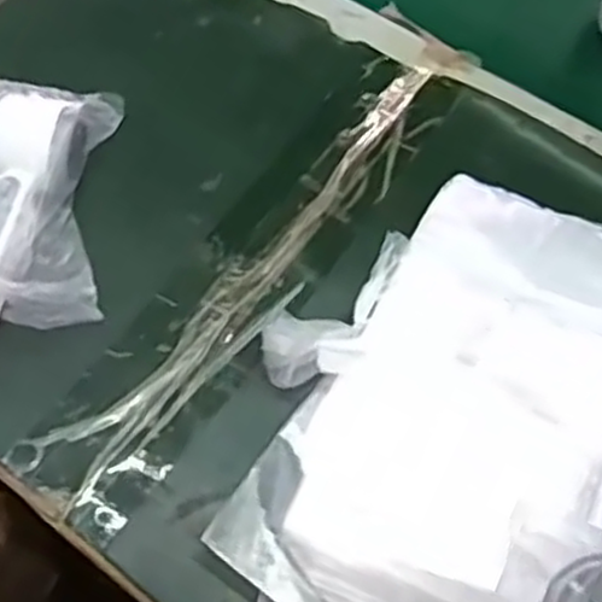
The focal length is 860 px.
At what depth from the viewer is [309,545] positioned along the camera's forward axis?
444mm

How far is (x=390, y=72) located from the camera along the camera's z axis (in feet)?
2.094

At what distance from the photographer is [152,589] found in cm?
44.3

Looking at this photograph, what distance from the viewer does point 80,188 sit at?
0.555 meters

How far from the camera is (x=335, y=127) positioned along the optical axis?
0.605 m

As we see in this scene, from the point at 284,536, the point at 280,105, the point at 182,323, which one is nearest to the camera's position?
the point at 284,536

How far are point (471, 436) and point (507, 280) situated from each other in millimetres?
99

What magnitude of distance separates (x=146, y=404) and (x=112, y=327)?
0.054 metres

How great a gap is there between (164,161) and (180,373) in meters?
0.159

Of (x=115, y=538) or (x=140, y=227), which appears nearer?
(x=115, y=538)

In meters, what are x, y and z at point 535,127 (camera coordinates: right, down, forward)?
(0.163, -0.123, 0.621)

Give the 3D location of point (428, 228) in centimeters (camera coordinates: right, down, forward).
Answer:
(7.6, -4.4, 52.8)

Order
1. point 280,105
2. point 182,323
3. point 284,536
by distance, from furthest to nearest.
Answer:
1. point 280,105
2. point 182,323
3. point 284,536

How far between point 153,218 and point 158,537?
0.203 m

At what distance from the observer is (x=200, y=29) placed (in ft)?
2.081

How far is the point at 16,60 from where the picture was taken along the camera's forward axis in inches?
23.61

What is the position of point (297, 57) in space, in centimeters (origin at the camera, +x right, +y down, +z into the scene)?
(-0.3, -18.1, 63.2)

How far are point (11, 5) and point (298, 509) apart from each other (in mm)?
437

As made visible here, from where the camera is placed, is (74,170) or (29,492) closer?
(29,492)

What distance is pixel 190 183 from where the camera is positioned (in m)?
0.573

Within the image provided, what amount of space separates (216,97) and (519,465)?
0.318 m

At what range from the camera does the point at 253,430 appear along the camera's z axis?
0.491m
